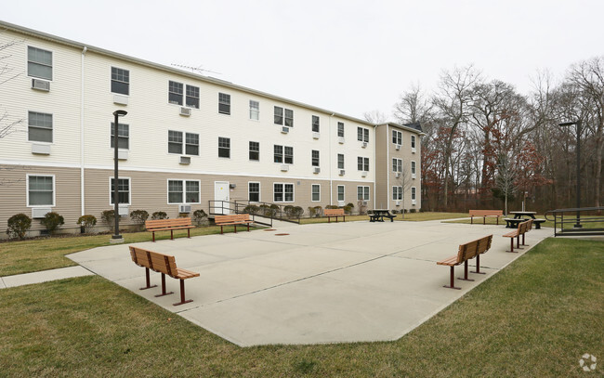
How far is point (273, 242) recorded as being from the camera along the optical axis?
12.5m

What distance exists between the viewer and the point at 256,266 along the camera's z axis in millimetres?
8289

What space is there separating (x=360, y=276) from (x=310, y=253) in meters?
3.19

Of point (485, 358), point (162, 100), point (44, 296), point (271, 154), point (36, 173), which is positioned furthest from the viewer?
point (271, 154)

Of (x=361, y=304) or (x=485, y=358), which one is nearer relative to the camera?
(x=485, y=358)

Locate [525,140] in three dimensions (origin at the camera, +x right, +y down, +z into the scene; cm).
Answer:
(2666, -577, 3909)

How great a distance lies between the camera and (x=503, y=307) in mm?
4926

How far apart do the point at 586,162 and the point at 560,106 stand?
6.72m

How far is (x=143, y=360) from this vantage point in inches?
137

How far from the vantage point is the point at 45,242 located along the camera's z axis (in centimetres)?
1348

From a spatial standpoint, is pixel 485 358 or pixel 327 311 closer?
pixel 485 358

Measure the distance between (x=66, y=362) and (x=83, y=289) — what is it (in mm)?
3193

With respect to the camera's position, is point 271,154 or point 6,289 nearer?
point 6,289

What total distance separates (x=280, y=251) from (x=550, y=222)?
20.1 metres

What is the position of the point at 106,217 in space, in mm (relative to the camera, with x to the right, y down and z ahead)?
(-10624, 1565, 17797)

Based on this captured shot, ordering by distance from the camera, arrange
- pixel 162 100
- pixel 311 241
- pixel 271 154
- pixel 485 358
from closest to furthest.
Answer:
pixel 485 358 → pixel 311 241 → pixel 162 100 → pixel 271 154

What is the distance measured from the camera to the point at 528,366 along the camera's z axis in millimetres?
3234

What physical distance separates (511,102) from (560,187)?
11533 mm

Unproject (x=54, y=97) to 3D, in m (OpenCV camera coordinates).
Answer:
(-12.60, -4.63, 16.67)

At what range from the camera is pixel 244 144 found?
80.7 ft

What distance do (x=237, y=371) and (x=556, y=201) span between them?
43869mm

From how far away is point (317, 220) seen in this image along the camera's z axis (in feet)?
81.7

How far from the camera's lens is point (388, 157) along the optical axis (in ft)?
116
